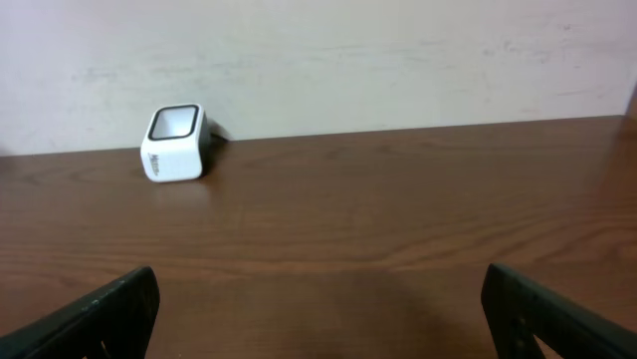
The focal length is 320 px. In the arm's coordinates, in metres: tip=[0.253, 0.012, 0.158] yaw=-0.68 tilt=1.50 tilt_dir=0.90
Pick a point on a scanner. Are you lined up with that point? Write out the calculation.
Scanner: pixel (175, 144)
Spot straight below the gripper: below the picture
Offset right in the picture ≈ -0.224 m
Offset up in the picture ≈ 0.377 m
Picture right, in the arm's axes = (cos(yaw), sin(yaw)) = (cos(-0.68), sin(-0.68)) = (0.778, -0.629)
Picture up, in the arm's axes = (-sin(yaw), cos(yaw)) = (0.629, 0.778)
Move = offset right · picture right + offset up · picture up = -0.224 · (0.778, -0.629) + 0.377 · (0.629, 0.778) = (0.063, 0.434) m
New position = tip + move = (0.253, 0.012) + (0.063, 0.434) = (0.316, 0.446) m
Length of the move = √(0.063² + 0.434²) = 0.439 m
Lined up (within 0.02 m)? 0.439 ≥ 0.02, so no
